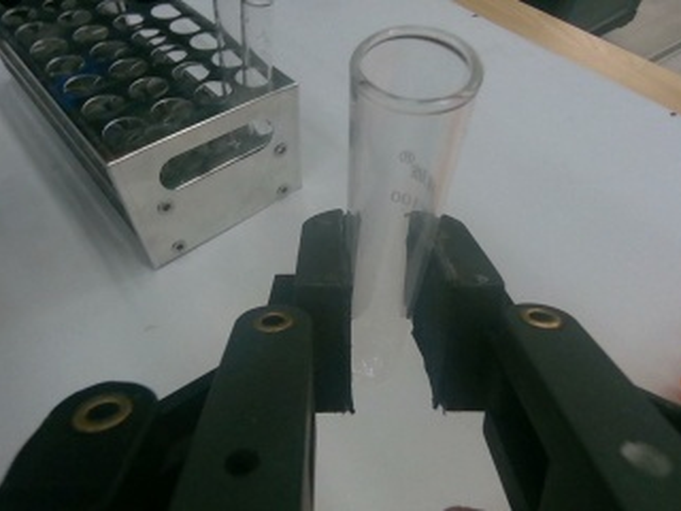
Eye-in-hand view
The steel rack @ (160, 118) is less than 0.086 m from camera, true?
No
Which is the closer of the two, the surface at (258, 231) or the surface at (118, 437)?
The surface at (118, 437) is nearer the lens.
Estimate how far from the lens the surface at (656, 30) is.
Estimated at 1.861 m.
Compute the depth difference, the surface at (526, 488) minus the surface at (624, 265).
Depth difference is -0.193 m.
